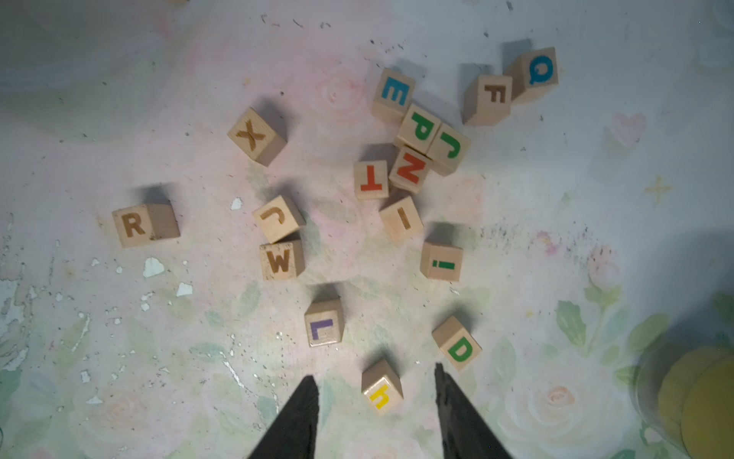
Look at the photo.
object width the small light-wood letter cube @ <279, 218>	1.4 in.
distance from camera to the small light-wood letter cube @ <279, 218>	8.8 in.
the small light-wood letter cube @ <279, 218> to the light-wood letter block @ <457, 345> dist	7.6 in.
